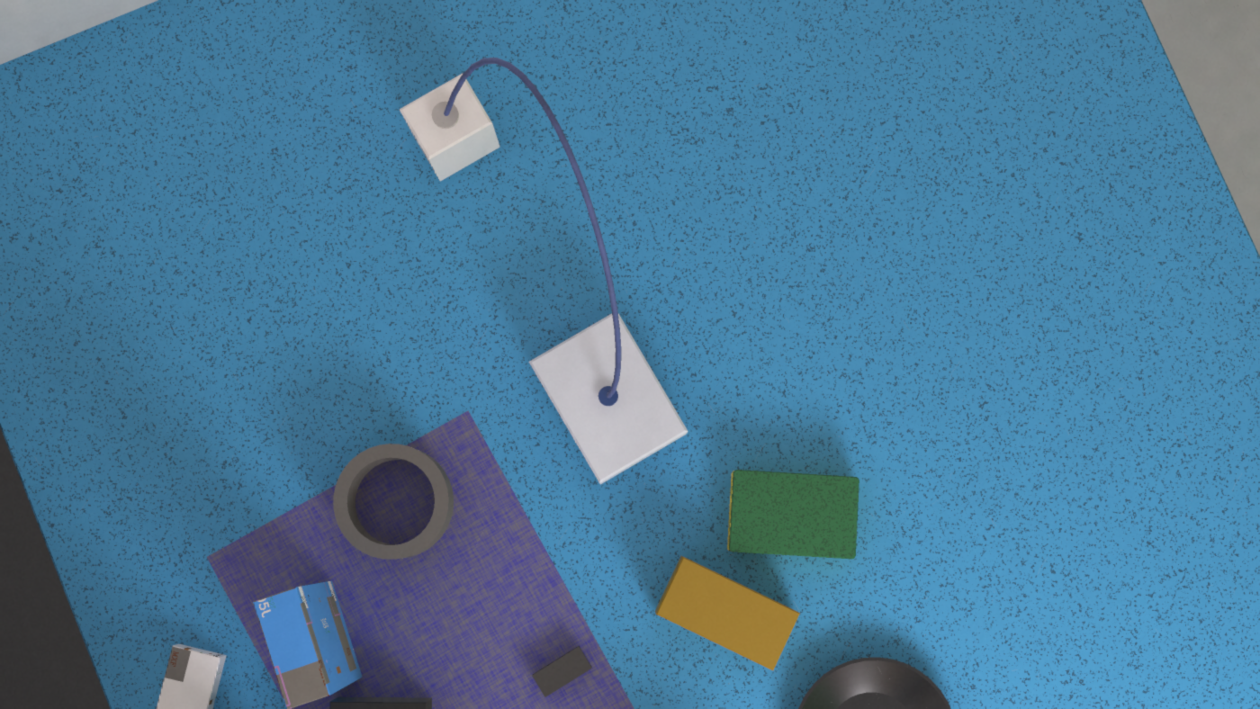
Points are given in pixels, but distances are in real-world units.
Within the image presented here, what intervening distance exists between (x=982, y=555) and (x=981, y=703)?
0.130 m

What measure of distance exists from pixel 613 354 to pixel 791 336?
0.170 meters

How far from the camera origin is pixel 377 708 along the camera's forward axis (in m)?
1.537

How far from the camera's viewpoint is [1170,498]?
160.2cm

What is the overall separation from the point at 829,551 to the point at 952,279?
274 mm

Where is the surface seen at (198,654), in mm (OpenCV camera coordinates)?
(-377, 262, 1562)

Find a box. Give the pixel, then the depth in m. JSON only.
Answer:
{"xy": [308, 642], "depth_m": 1.412}

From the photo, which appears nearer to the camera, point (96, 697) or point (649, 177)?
point (649, 177)

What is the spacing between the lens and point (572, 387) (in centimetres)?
155.8

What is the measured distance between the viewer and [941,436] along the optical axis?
1.607 meters

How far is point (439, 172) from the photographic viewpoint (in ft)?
5.226

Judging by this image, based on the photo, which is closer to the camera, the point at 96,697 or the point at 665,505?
the point at 665,505

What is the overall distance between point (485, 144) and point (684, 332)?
24.5cm

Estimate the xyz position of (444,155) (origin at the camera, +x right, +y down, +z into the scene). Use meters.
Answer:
(-0.161, -0.172, 1.545)

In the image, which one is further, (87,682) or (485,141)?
(87,682)

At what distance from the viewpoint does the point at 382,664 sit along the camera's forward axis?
1584 mm

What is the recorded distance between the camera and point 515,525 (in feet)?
5.239

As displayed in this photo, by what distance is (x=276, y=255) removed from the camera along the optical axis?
162.0 centimetres
